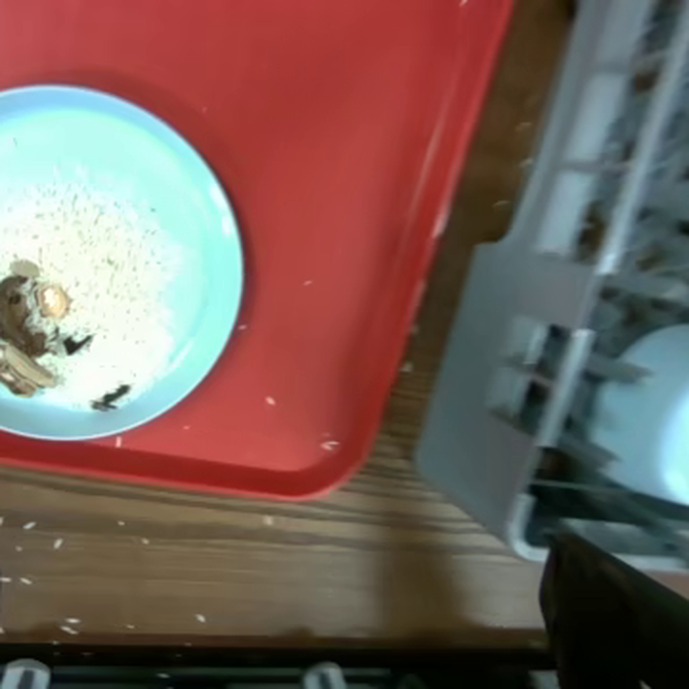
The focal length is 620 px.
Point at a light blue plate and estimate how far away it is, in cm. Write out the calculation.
Location: (69, 125)
Edge pixels: (57, 87), (57, 439)
Span in pixels = 439 - 87 = 352 px
Physical span ≈ 18.9 cm
Depth = focal length * physical span / span in pixels = 620 * 18.9 / 352 = 33.3 cm
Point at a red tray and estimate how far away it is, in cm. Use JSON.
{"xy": [320, 92], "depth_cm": 34.7}
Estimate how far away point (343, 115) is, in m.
0.353
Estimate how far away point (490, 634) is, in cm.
48.2
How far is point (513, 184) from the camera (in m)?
0.388
